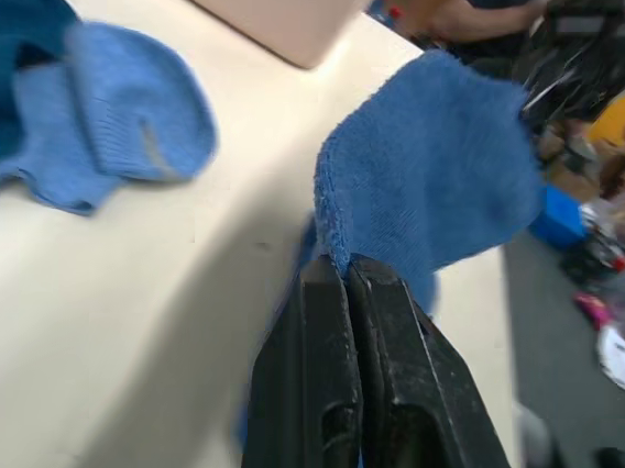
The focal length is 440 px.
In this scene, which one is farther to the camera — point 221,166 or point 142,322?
point 221,166

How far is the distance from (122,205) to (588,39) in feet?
0.75

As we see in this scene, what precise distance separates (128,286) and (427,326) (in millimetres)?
142

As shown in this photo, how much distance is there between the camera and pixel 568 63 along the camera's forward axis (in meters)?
0.20

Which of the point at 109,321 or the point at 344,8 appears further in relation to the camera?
the point at 344,8

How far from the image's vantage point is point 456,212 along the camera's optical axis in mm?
177

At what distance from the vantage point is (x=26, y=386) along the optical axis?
137 millimetres

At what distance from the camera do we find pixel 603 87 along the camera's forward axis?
21.2cm

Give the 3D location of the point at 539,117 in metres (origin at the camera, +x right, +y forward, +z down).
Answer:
(0.099, 0.192, -0.051)

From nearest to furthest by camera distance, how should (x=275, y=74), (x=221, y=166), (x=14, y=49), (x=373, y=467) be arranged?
(x=373, y=467) → (x=14, y=49) → (x=221, y=166) → (x=275, y=74)

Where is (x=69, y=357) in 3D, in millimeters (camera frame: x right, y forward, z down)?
(-84, 149, 43)

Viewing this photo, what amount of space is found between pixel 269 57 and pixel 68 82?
0.20 metres

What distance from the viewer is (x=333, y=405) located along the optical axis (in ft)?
0.18

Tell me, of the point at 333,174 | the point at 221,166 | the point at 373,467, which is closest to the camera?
the point at 373,467

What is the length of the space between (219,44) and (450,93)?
252mm

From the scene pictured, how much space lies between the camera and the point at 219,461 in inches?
5.93

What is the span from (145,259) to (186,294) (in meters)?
0.02

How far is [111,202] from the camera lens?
199mm

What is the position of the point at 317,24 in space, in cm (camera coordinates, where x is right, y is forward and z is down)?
(0.4, 36.9, -18.0)

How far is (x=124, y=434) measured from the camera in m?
0.14

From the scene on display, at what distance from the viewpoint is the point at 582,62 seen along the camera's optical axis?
20.3 centimetres

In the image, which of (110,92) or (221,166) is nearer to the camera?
(110,92)

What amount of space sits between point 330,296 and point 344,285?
11 millimetres
